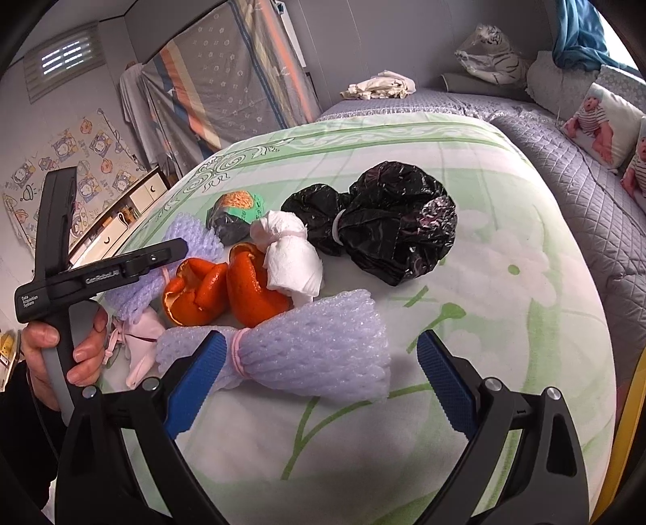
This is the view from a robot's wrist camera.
> Which is farther away in this picture, the spot at pixel (218, 215) or the pink cloth at (141, 335)?
1: the spot at pixel (218, 215) 2: the pink cloth at (141, 335)
1
> What's the camera depth reading for the peel at (250, 286)?
1: 30.7 cm 2: 62.7 cm 3: 7.4 cm 4: 15.1 cm
4
> farther from camera: the spot at pixel (299, 337) or the spot at pixel (133, 240)?
1: the spot at pixel (299, 337) 2: the spot at pixel (133, 240)
2
> The spot at pixel (324, 325) — depth?
1: 11.1 cm 2: 22.6 cm
1
> Give the depth of the spot at pixel (282, 117) relative to the camera.
1: 337.7 cm 2: 695.0 cm 3: 164.1 cm 4: 1430.4 cm
3
> What's the distance to the spot at pixel (472, 83) from the camera position?
1: 117.2 cm 2: 64.5 cm
1
> How far back from the lens is the spot at pixel (146, 166)?
1: 228.6 cm 2: 109.1 cm
1
> Length of the straight line joining the peel at (250, 286) and the pink cloth at (141, 335)?
1: 5.5 cm 2: 1.2 cm 3: 2.6 cm 4: 11.7 cm
4
